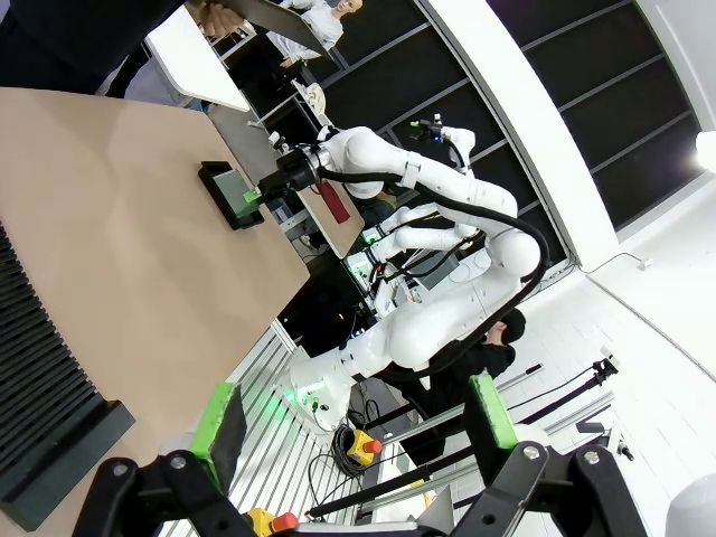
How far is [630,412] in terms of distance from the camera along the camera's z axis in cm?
232.8

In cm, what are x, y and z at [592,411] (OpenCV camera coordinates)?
(55.3, 32.2, 80.8)

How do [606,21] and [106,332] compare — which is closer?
[106,332]

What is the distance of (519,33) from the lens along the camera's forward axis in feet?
12.682

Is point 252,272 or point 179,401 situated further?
point 252,272

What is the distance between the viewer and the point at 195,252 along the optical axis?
2.350 feet

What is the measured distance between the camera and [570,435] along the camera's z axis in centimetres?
244.6

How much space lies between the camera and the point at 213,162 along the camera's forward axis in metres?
0.914

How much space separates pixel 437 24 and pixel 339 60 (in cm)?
125.6

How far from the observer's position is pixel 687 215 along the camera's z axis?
373.5cm

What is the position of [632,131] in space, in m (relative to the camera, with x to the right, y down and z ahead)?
(3.442, -1.792, 4.031)

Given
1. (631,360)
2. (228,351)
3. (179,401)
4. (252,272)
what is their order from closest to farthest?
(179,401) → (228,351) → (252,272) → (631,360)

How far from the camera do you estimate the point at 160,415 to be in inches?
17.85

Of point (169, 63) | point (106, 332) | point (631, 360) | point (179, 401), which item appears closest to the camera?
point (106, 332)

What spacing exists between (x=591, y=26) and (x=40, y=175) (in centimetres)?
542.8

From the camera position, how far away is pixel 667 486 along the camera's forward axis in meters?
1.621

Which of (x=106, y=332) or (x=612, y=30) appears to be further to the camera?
(x=612, y=30)

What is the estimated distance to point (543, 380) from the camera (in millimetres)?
3359

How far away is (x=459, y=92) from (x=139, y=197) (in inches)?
177.68

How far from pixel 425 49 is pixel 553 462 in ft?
16.322

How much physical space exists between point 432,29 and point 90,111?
180.14 inches

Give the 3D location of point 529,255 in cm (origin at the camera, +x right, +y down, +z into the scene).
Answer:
(34.4, -3.8, 76.2)

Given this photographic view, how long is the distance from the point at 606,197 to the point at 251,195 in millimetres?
4838
